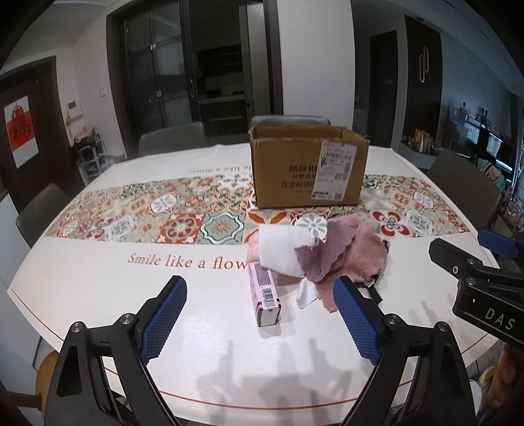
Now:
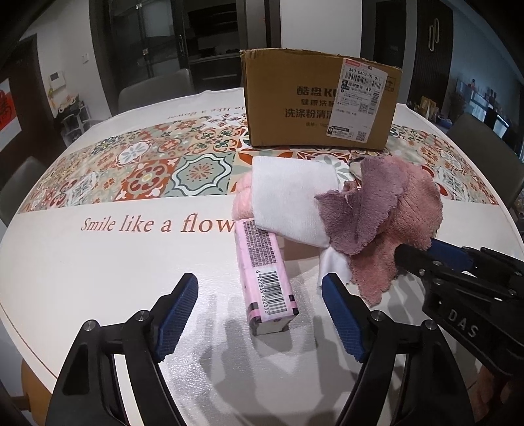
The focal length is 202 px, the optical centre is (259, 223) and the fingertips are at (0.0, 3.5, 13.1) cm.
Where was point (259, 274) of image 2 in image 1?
[262, 289]
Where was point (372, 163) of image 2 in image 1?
[332, 225]
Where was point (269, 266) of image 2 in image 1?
[267, 285]
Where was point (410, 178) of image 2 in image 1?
[358, 231]
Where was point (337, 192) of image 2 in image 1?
[306, 246]
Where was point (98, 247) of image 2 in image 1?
[147, 276]
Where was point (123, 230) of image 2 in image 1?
[168, 265]
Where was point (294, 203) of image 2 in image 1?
[282, 252]
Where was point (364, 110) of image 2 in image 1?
[338, 178]
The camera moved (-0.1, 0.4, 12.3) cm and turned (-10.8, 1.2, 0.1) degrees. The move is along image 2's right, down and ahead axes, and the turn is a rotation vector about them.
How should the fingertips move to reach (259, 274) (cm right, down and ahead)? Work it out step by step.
Same point in image 1: (262, 289)
Lens distortion: too large to triangulate
Estimated depth ≈ 11.1 cm
Right of the camera = (x − centre x) × depth / focal length = (259 − 259) × 11.1 / 202 = 0.0 cm
Down from the camera = (y − centre y) × depth / focal length = (274 − 223) × 11.1 / 202 = 2.8 cm
Offset = (right, down, depth) − fingertips = (0.0, 2.8, 11.1) − (0.0, 3.5, 13.1) = (0.0, -0.7, -2.0) cm
Between the fingers? maybe
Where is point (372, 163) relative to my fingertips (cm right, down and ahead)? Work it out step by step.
Same point in image 1: (332, 225)
Lens distortion: too large to triangulate
Estimated depth ≈ 15.8 cm
Right of the camera ≈ 10.3 cm
Down from the camera ≈ -5.4 cm
Offset = (right, down, depth) − fingertips = (10.3, -5.4, 15.8) − (0.0, 3.5, 13.1) = (10.3, -8.9, 2.7) cm
Between the fingers? no
